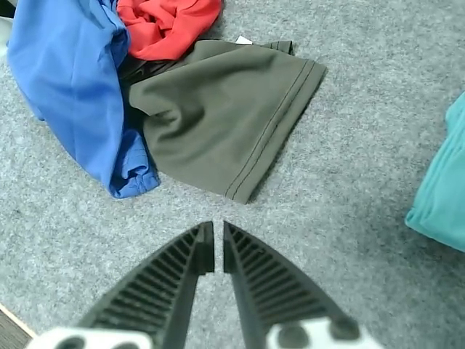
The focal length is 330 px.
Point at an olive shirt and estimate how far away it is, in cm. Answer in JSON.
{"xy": [219, 123], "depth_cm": 29.3}
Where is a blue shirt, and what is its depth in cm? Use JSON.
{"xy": [66, 81], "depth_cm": 27.7}
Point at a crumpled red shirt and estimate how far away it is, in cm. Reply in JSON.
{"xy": [168, 25], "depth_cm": 30.3}
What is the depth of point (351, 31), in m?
0.297
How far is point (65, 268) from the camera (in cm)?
30.0
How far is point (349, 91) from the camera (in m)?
0.284
